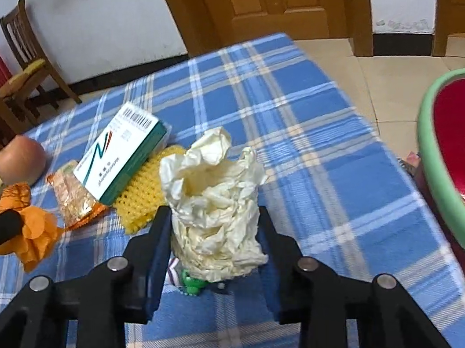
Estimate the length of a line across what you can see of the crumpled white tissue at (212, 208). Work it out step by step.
Physical size ≈ 3.5 cm
Endpoints: (172, 215), (257, 201)
Size in the image = √((257 - 172)² + (215 - 201)²) = 86 px
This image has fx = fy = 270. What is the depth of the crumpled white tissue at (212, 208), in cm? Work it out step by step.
Depth = focal length · physical size / size in the image = 270 · 3.5 / 86 = 11.0 cm
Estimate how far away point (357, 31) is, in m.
1.053
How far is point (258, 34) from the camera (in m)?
1.454
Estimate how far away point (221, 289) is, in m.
0.152
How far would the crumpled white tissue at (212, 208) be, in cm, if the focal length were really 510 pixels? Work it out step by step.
Depth = focal length · physical size / size in the image = 510 · 3.5 / 86 = 20.8 cm
